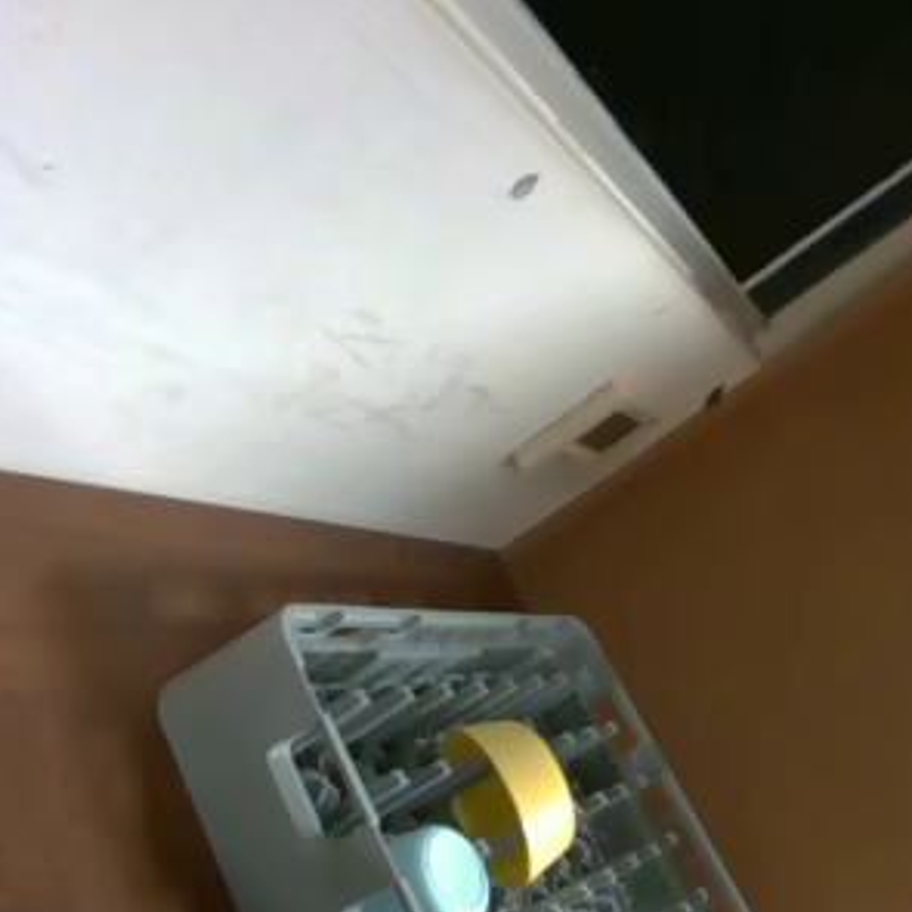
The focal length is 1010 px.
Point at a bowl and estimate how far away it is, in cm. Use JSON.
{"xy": [511, 792], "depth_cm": 65.3}
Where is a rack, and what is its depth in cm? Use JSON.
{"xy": [261, 715], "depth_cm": 56.0}
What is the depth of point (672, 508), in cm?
110.9
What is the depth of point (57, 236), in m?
0.47
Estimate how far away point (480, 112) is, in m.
0.53
